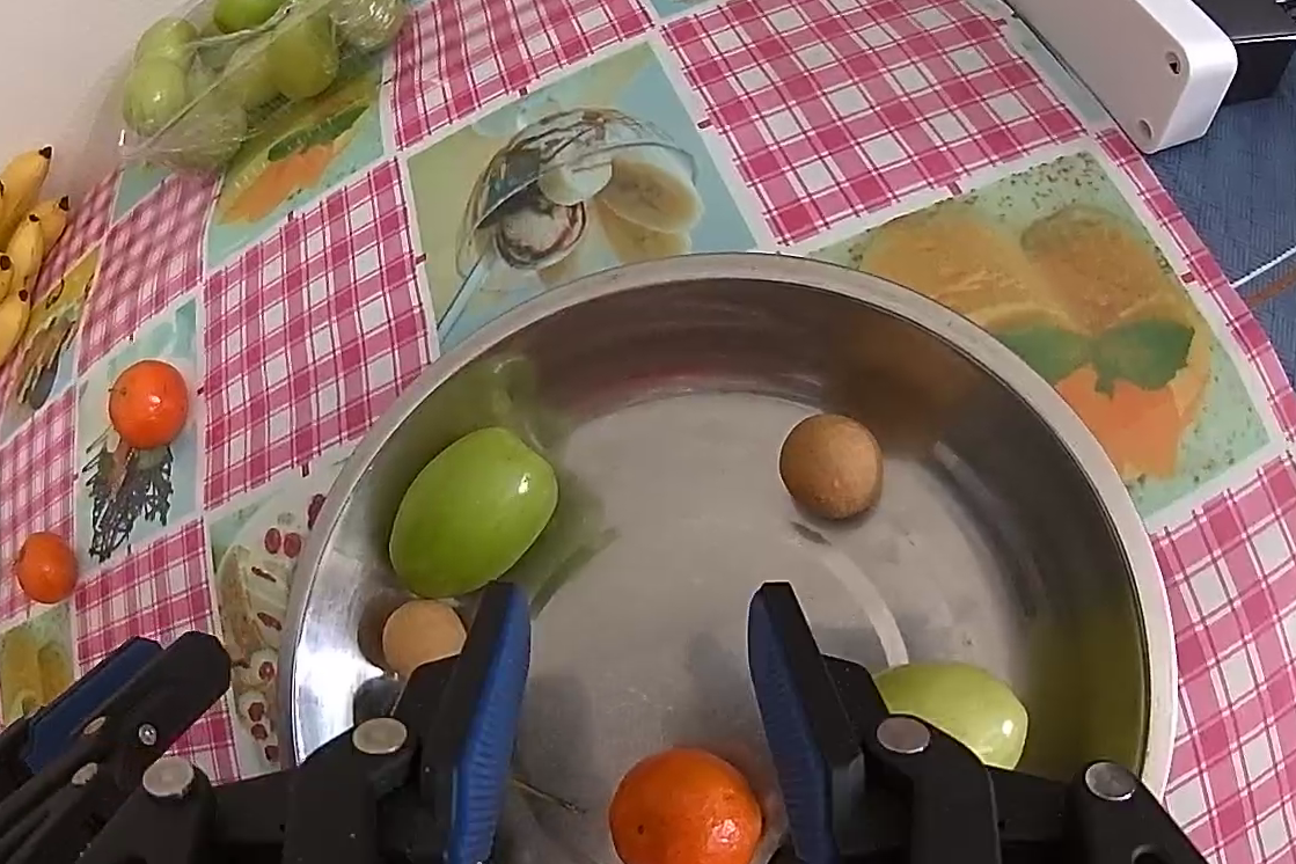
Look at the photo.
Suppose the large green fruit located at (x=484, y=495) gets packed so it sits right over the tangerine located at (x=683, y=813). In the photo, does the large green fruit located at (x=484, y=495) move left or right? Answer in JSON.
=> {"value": "right"}
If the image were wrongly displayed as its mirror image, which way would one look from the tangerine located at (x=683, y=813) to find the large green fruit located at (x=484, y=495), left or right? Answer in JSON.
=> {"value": "right"}
